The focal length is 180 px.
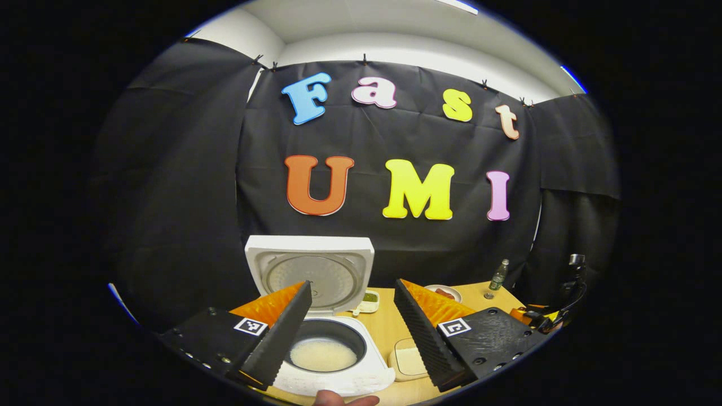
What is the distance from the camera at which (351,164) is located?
2.477ft

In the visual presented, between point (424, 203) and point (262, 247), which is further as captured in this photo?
point (424, 203)

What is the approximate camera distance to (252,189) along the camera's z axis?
71.1cm

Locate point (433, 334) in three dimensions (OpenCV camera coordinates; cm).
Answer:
(3.6, 7.4, 6.2)

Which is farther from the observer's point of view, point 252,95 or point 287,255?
point 252,95

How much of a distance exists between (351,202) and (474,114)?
813 mm

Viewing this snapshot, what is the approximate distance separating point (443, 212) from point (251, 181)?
34.84 inches

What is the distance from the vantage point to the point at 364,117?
0.73m

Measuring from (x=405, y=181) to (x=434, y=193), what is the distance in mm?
145

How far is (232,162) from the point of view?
2.089 feet

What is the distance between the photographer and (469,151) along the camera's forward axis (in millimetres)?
707

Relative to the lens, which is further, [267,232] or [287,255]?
[267,232]

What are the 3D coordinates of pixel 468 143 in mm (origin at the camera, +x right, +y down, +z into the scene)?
(514, -339, 706)

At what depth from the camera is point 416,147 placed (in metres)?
0.74

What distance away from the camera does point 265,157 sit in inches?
27.97

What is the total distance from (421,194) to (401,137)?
0.30 m

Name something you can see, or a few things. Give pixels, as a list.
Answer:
- rice cooker [333,349]

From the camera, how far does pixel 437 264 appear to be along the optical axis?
76.3 cm
